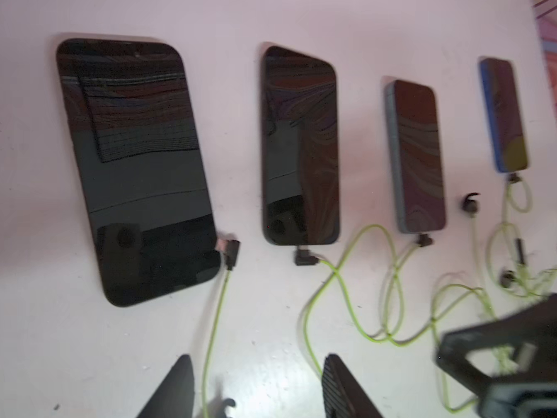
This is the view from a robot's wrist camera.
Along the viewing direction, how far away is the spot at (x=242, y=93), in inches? 8.4 in.
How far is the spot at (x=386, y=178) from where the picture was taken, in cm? 28.8 cm.
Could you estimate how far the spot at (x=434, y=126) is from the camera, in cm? 32.3 cm.
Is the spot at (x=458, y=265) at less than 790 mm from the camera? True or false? True.
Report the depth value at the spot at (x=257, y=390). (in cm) 19.5 cm.
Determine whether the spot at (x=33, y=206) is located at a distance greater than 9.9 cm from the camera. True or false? True.
